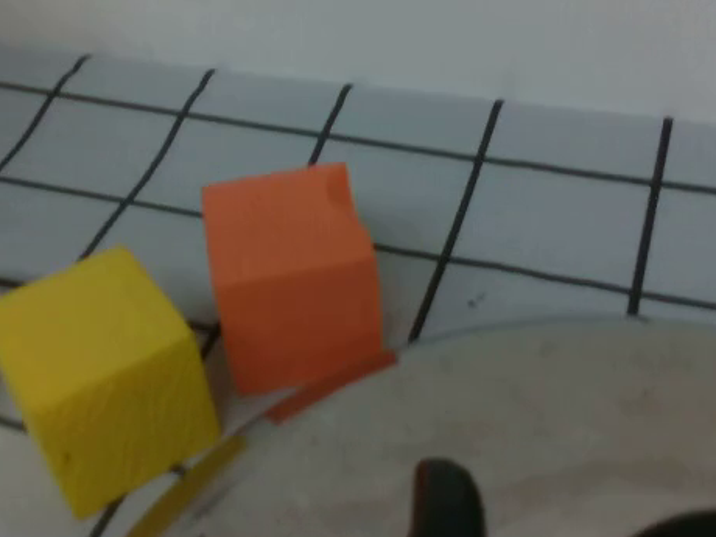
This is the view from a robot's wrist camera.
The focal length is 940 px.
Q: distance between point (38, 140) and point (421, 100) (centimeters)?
13.1 cm
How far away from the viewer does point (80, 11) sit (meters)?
0.350 m
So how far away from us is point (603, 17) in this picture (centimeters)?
29.3 cm
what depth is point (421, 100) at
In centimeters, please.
32.5 cm
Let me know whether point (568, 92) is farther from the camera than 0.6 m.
no
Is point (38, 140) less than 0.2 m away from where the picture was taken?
no
